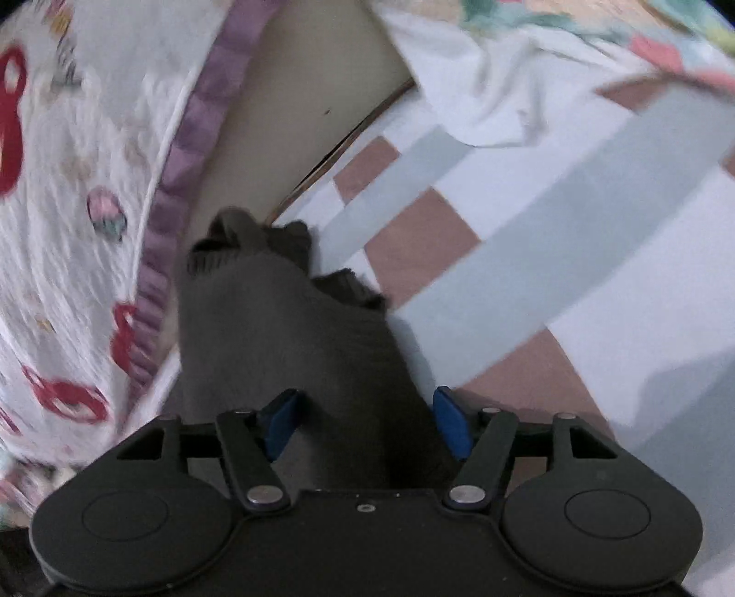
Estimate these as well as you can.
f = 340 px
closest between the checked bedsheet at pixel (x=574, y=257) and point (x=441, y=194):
checked bedsheet at pixel (x=574, y=257)
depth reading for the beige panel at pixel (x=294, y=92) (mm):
293
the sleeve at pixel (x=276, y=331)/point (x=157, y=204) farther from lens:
point (x=157, y=204)
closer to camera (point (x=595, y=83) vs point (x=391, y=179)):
point (x=595, y=83)
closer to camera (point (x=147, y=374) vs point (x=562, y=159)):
point (x=562, y=159)
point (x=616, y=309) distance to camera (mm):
116
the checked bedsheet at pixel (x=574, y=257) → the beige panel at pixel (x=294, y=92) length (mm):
309
